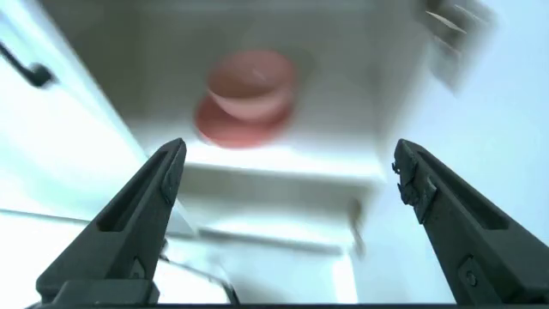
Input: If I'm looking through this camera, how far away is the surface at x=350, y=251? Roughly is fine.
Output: 24 in
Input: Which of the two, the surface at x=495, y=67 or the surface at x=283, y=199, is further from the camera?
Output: the surface at x=283, y=199
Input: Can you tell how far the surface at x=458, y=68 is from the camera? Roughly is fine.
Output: 8 in
